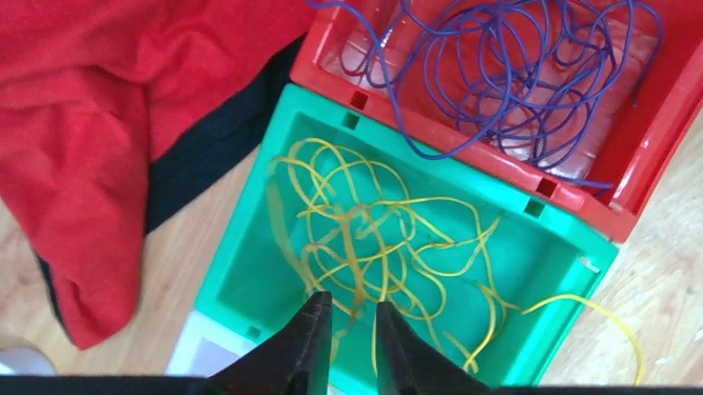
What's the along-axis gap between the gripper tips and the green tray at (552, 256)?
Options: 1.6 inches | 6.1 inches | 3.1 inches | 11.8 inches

3.1 inches

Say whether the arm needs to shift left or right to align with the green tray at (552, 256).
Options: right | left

right

